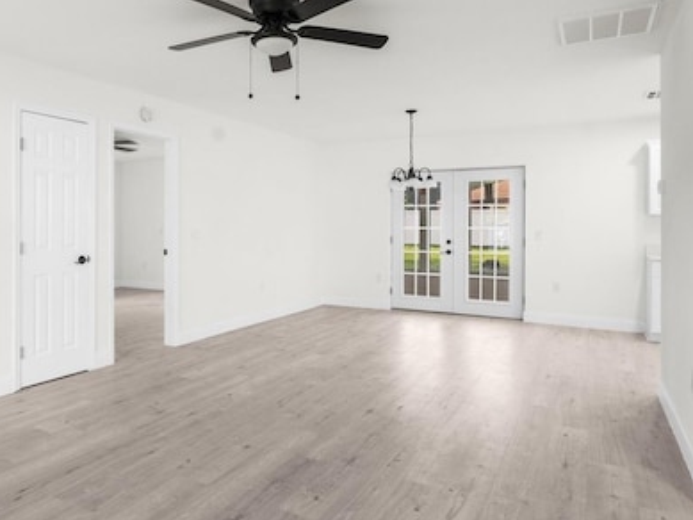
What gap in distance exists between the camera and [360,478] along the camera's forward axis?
2869 mm

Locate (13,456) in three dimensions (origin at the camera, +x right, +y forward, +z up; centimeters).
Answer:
(-188, 287, -111)

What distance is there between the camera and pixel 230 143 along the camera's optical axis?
256 inches

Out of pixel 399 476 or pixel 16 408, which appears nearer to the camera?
pixel 399 476

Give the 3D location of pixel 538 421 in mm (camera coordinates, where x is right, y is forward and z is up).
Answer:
(1249, 3841, -1062)

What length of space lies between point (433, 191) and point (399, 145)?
0.87 meters

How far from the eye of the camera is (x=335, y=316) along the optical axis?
7.84m

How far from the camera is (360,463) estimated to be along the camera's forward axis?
303 cm

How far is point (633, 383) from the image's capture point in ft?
15.9

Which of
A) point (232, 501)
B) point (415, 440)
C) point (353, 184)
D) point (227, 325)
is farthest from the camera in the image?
point (353, 184)

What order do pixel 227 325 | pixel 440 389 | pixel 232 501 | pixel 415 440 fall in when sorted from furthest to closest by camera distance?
pixel 227 325 > pixel 440 389 > pixel 415 440 > pixel 232 501

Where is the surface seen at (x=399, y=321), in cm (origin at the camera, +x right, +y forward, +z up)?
(68, 750, -82)

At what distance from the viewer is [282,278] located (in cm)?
780

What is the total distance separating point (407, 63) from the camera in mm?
4382

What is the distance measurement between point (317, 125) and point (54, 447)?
16.8 ft

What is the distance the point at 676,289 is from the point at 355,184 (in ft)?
18.2

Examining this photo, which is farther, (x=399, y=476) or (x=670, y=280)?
(x=670, y=280)

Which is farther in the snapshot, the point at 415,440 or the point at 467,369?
the point at 467,369

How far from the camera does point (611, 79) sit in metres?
5.14

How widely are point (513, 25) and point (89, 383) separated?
164 inches

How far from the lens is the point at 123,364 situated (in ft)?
16.0

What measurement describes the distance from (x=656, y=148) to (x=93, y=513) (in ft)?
22.9

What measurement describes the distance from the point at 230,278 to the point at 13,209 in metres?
3.03
